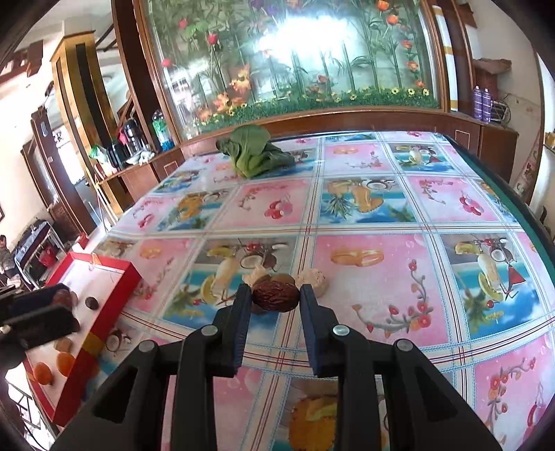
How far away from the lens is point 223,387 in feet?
0.417

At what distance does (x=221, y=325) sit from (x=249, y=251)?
0.159 metres

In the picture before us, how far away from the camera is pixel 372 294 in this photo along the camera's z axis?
0.163 metres

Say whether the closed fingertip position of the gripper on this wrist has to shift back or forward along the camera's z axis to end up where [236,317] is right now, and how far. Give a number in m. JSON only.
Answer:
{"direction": "back", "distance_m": 0.042}

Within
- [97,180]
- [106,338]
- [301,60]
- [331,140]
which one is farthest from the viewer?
[97,180]

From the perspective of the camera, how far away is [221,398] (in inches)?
4.73

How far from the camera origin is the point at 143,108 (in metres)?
1.147

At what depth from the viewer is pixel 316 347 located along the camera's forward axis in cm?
7.2

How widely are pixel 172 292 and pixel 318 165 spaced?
1.075ft

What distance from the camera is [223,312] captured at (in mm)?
92

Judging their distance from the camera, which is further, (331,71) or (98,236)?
(98,236)

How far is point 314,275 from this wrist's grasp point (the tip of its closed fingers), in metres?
0.054

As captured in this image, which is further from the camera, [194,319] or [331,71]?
[331,71]

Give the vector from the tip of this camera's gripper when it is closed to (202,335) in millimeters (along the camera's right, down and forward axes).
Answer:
(-29, 3, -56)

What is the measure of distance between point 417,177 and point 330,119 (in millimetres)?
926

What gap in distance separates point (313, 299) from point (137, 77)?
182.4cm

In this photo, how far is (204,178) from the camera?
0.482 m

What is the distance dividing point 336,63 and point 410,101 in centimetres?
47.8

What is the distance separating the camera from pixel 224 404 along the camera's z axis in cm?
11.6

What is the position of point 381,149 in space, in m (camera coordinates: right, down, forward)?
(0.221, -0.176, 0.381)

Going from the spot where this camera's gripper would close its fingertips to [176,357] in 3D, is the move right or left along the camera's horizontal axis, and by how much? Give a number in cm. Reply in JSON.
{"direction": "left", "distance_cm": 3.8}

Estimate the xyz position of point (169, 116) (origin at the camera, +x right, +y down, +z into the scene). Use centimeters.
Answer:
(-72.6, -81.1, 117.7)

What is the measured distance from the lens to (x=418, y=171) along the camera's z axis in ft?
0.983

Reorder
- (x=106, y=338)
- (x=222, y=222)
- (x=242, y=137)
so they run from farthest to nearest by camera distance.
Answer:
(x=242, y=137)
(x=222, y=222)
(x=106, y=338)

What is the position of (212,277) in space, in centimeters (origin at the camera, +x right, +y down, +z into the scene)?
(-6.8, 4.6, 22.3)

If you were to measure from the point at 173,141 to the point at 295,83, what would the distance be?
910 millimetres

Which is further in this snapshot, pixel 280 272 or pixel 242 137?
pixel 242 137
